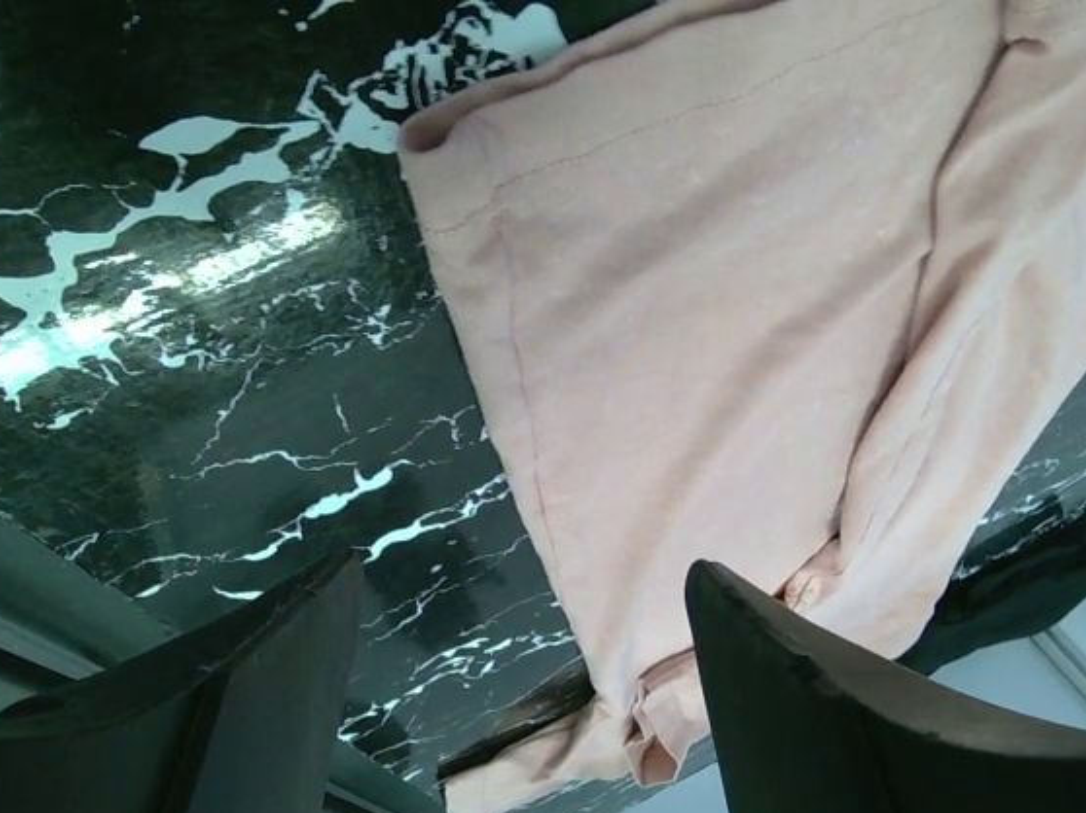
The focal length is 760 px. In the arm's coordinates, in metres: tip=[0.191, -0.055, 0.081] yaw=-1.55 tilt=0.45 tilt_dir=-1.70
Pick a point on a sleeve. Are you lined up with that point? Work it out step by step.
Sleeve: at (931, 485)
Going straight down, the gripper lands at: (400, 336)
Error right in the image ≈ 0.261 m
Error up in the image ≈ -0.189 m
Image right, in the arm's axes = (cos(yaw), sin(yaw)) = (cos(-1.55), sin(-1.55)) = (0.021, -1.000)
Image up, in the arm's axes = (-sin(yaw), cos(yaw)) = (1.000, 0.021)
Move = error right * image right + error up * image up = 0.261 * (0.021, -1.000) + (-0.189) * (1.000, 0.021) = (-0.184, -0.265) m
Target = tip + move = (0.191, -0.055) + (-0.184, -0.265) = (0.007, -0.320) m
Distance to move = sqrt((-0.184)^2 + (-0.265)^2) = 0.323 m
Lined up (within 0.02 m)? 0.323 >= 0.02, so no
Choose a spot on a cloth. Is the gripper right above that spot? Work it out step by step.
Cloth: at (785, 263)
Going straight down, the gripper lands at: (400, 336)
Error right in the image ≈ 0.117 m
Error up in the image ≈ -0.010 m (measured parallel to the ground, though from here the point appears above the landing spot)
Image right, in the arm's axes = (cos(yaw), sin(yaw)) = (cos(-1.55), sin(-1.55)) = (0.021, -1.000)
Image up, in the arm's axes = (-sin(yaw), cos(yaw)) = (1.000, 0.021)
Move = error right * image right + error up * image up = 0.117 * (0.021, -1.000) + (-0.010) * (1.000, 0.021) = (-0.008, -0.117) m
Target = tip + move = (0.191, -0.055) + (-0.008, -0.117) = (0.183, -0.172) m
Distance to move = sqrt((-0.008)^2 + (-0.117)^2) = 0.117 m
Lined up (within 0.02 m)? 0.117 >= 0.02, so no
